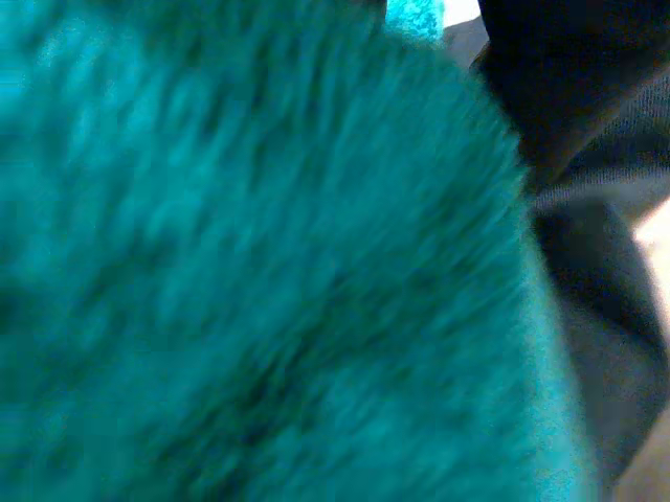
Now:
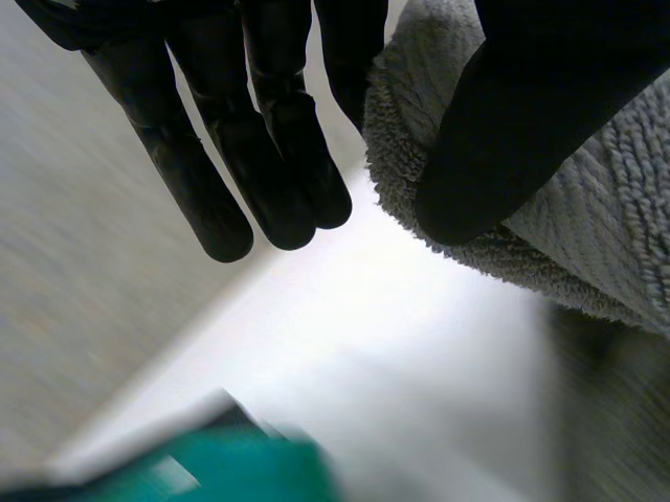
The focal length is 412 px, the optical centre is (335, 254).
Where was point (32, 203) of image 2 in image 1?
out of view
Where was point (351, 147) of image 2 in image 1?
out of view
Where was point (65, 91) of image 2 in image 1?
out of view
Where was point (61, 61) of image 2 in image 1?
out of view
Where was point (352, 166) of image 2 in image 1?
out of view
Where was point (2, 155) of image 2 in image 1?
out of view
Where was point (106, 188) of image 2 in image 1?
out of view
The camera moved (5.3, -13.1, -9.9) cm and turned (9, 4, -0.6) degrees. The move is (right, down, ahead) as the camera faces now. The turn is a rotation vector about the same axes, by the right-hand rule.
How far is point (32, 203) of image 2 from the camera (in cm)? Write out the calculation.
Match in image 1: out of view, so can't triangulate
Estimated depth ~ 50.1 cm
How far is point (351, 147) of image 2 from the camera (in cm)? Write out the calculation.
Match in image 1: out of view, so can't triangulate
Estimated depth ~ 73.5 cm
